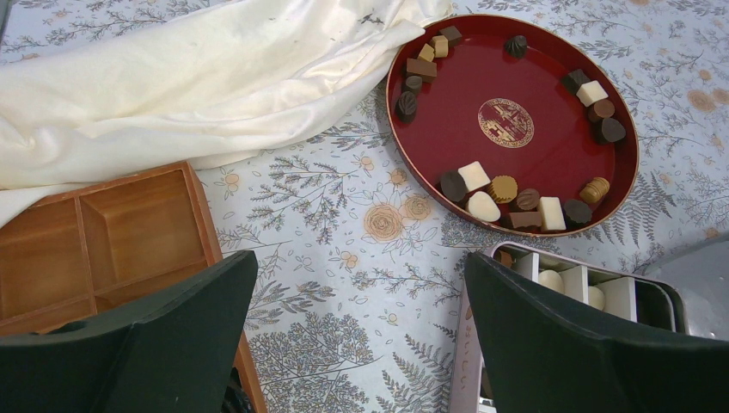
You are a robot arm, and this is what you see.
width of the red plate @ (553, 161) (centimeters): 30
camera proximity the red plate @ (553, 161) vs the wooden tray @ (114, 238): wooden tray
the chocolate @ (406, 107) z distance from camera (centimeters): 41
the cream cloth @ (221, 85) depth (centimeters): 37
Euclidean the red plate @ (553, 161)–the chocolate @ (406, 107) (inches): 7
